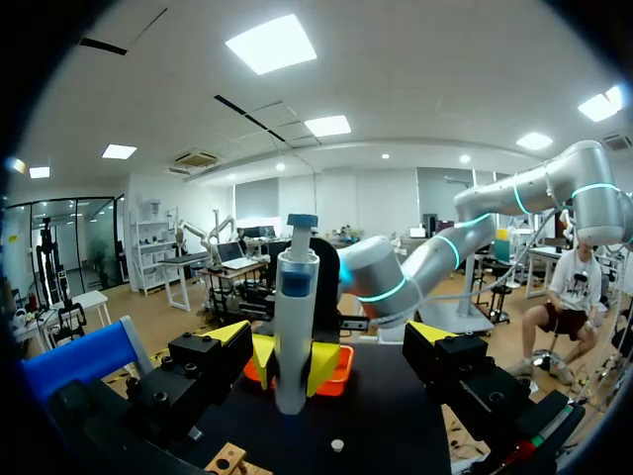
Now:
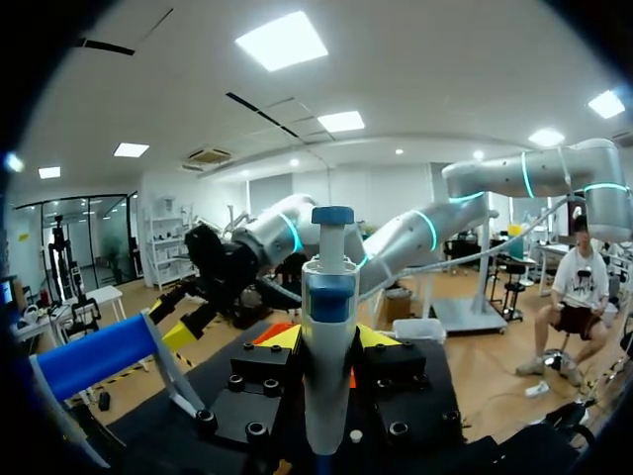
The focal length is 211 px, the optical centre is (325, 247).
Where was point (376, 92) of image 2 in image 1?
[363, 97]
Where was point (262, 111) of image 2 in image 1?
[250, 114]
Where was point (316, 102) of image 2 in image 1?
[304, 106]
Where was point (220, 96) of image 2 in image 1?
[208, 99]
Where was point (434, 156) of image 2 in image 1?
[421, 161]
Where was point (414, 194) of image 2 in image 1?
[401, 199]
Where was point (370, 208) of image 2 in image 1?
[355, 213]
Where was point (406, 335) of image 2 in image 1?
[393, 340]
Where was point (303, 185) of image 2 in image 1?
[288, 189]
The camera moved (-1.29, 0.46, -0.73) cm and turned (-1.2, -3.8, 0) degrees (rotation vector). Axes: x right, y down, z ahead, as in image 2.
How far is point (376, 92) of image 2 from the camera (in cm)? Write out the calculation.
Match in image 1: (363, 97)
Lens distortion: too large to triangulate
Estimated depth: about 189.0 cm
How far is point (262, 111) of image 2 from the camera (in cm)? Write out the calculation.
Match in image 1: (250, 114)
Lens distortion: too large to triangulate
Estimated depth: about 220.4 cm
